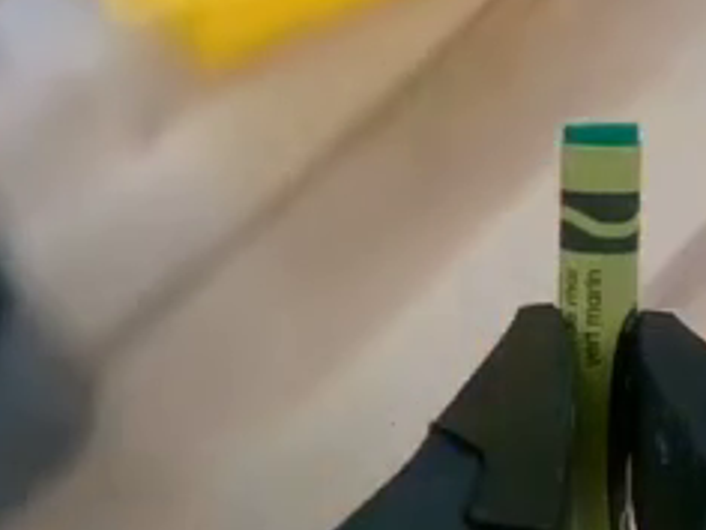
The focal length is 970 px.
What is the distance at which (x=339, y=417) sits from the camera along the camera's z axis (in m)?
0.264

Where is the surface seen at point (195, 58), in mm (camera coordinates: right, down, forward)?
(-44, -60, 286)

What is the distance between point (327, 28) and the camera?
11.89 inches

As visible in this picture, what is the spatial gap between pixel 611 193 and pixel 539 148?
194mm

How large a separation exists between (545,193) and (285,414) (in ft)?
0.316

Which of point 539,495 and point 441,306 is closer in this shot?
point 539,495

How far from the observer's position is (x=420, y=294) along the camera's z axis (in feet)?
0.897

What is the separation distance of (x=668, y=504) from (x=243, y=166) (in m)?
0.226

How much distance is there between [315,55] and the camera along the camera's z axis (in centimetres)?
30.0

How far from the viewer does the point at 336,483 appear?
25.9cm

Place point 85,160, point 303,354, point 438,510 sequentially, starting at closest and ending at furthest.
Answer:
point 438,510 → point 303,354 → point 85,160

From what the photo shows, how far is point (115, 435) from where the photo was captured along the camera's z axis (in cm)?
26.6

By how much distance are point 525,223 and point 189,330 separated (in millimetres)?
97

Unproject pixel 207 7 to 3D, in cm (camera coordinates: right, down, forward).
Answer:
(-3.7, -6.7, 25.5)

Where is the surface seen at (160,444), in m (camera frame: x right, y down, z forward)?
(-0.048, 0.046, 0.265)

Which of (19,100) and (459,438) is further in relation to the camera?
(19,100)

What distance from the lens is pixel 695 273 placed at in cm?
27.0

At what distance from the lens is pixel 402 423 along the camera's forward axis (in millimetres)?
262

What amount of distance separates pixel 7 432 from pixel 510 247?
14.0 centimetres

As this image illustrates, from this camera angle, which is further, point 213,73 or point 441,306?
point 213,73

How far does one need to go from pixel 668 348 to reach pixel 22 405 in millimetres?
213

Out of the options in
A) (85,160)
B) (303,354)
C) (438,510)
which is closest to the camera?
(438,510)

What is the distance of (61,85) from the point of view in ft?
0.987
